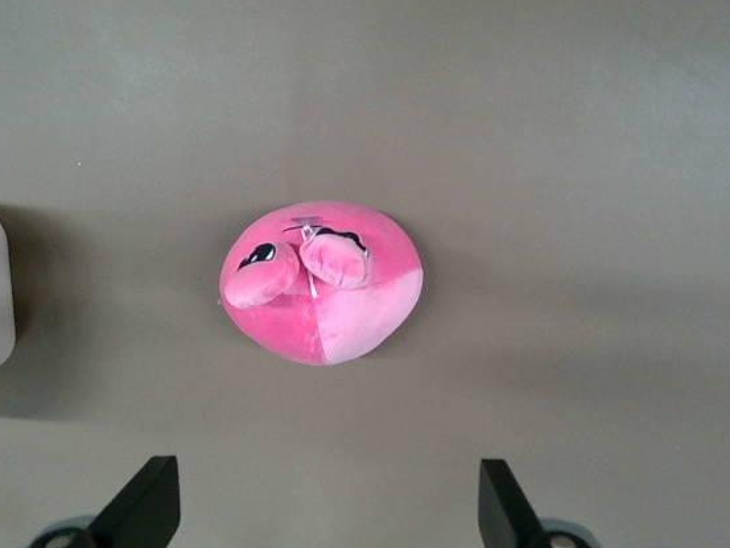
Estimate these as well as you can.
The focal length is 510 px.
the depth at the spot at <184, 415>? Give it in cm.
60.0 cm
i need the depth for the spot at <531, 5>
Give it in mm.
485 mm
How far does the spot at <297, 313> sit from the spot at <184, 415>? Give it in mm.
275 mm
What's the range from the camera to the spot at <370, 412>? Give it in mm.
587 mm
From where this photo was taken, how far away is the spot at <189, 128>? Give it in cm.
52.8 cm
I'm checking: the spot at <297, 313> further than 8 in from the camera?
Yep
